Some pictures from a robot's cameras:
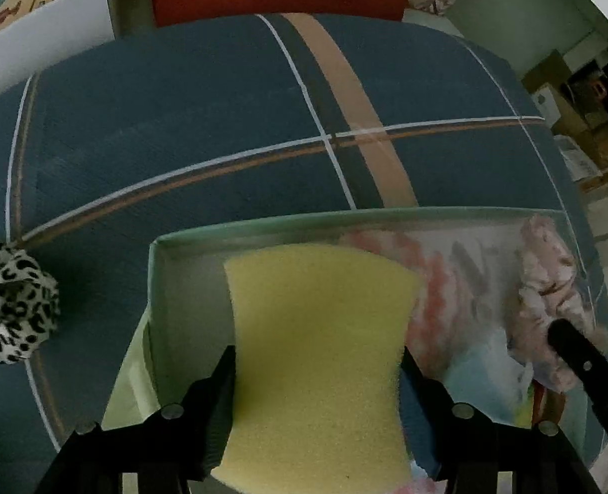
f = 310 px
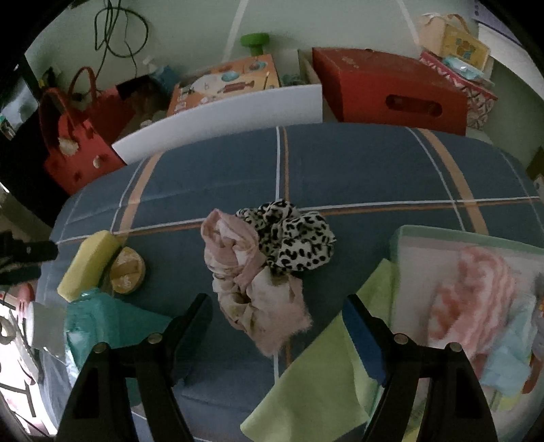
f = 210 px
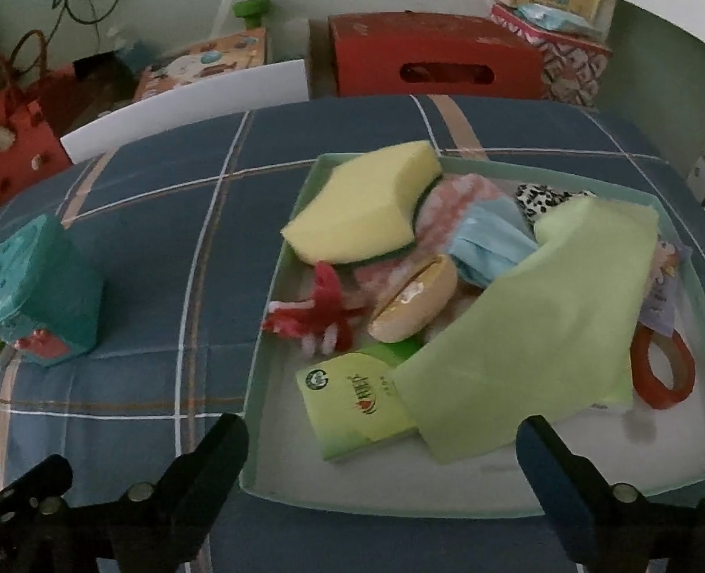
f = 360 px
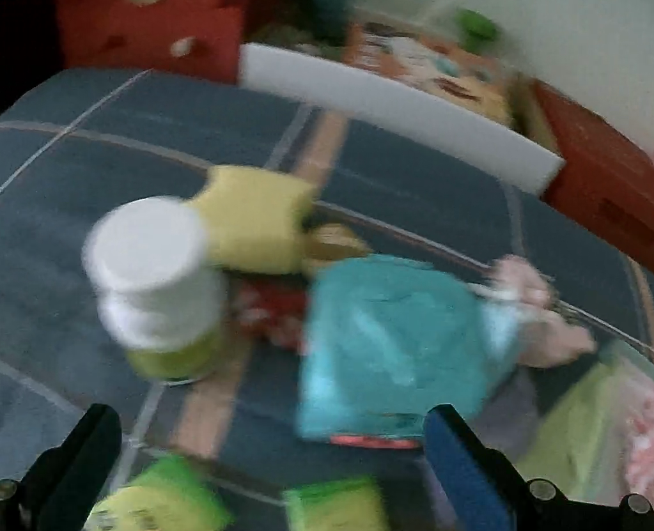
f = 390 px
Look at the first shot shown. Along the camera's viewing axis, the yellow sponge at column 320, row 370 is 4 inches out.
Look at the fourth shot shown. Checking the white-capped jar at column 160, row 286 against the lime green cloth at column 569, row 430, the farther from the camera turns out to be the lime green cloth.
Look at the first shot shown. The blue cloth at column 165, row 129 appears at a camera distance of 6 inches.
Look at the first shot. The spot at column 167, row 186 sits 6 inches from the camera.
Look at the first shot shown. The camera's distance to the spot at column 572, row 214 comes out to 10 inches.
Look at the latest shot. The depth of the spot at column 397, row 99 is 17 inches.
